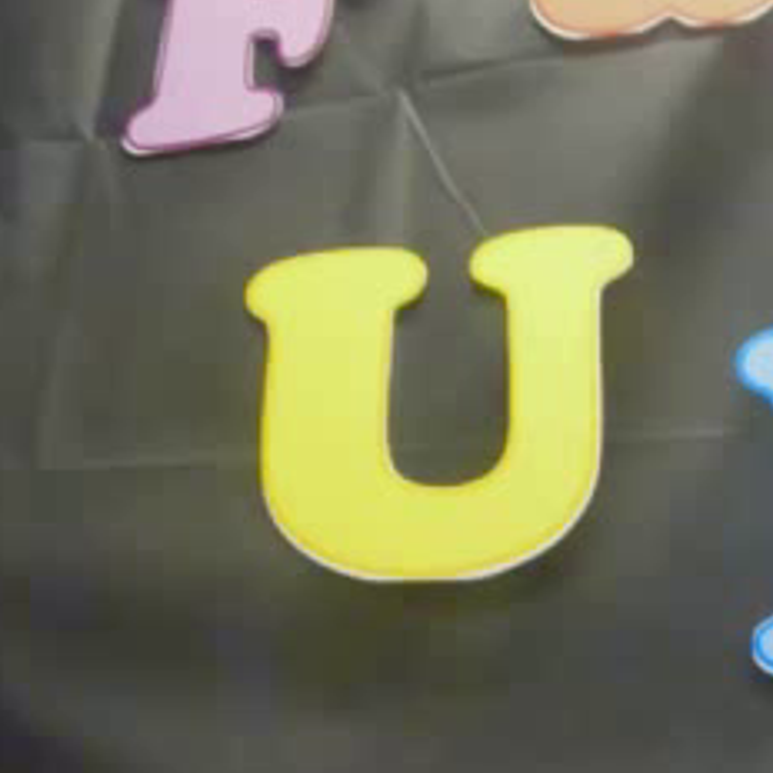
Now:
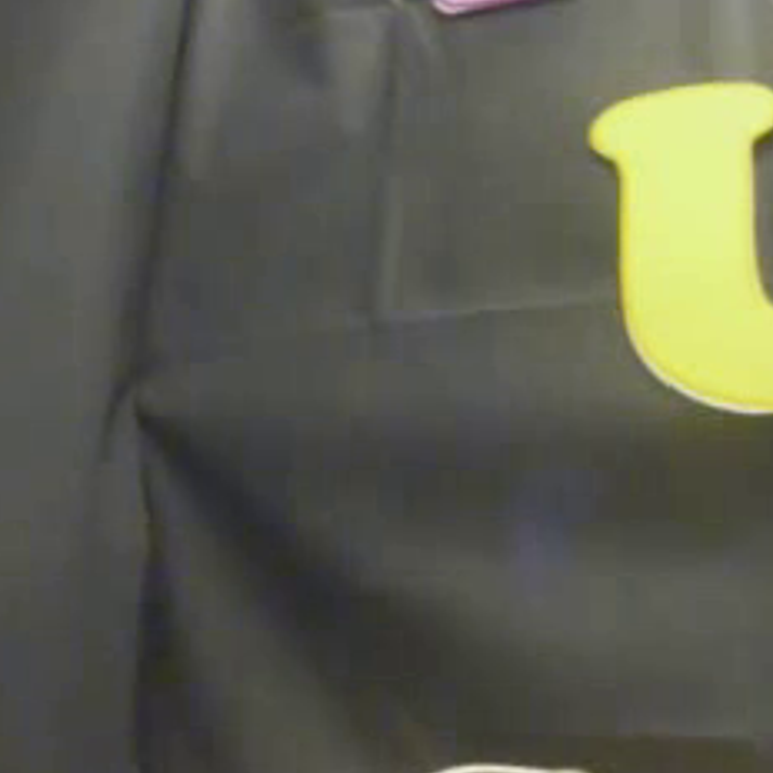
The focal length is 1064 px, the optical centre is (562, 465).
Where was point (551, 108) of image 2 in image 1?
[216, 261]
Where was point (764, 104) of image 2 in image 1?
[410, 272]
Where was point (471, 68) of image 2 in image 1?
[148, 214]
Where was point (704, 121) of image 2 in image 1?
[352, 287]
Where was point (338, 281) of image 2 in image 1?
[1, 421]
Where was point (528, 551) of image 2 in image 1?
[162, 698]
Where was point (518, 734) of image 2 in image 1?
out of view
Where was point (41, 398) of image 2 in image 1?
out of view
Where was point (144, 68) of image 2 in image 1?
out of view
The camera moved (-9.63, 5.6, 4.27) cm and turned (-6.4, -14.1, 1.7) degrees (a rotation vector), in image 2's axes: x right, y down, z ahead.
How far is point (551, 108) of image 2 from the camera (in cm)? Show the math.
In image 1: (216, 261)
Lens distortion: too large to triangulate
Depth ≈ 101.4 cm
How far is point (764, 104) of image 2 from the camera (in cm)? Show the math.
In image 1: (410, 272)
Lens distortion: too large to triangulate
Depth ≈ 91.6 cm
